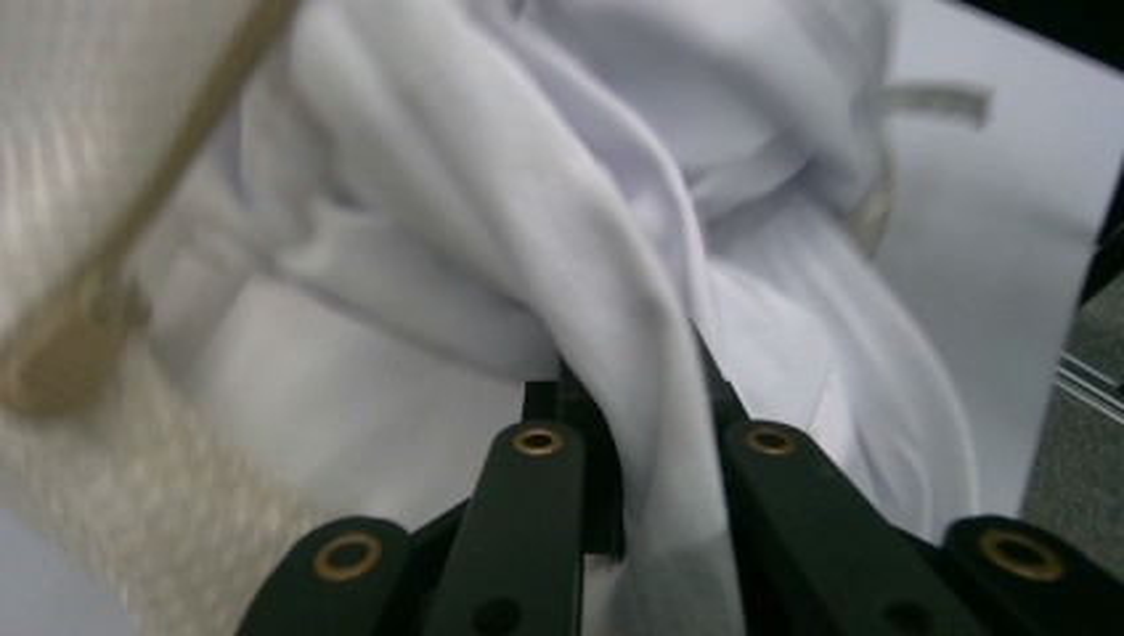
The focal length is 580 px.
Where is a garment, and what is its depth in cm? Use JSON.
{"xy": [505, 184], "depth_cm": 9.0}
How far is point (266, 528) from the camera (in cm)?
11.0
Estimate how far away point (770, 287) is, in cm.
16.9
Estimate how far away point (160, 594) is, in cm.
9.7
